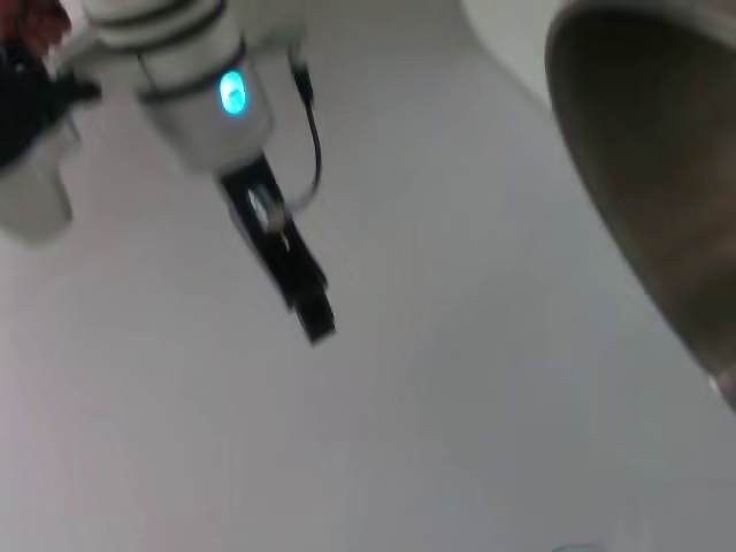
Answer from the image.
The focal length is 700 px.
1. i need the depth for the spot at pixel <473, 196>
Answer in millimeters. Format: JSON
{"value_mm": 589}
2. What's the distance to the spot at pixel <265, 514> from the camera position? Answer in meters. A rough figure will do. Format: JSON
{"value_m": 0.49}
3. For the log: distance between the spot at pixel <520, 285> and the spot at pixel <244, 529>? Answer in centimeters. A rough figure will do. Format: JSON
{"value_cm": 27}
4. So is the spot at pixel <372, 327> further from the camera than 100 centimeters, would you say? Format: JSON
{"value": false}
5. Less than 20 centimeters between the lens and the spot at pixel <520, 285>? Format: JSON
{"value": false}
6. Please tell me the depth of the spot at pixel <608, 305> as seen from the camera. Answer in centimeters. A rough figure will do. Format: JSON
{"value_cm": 53}
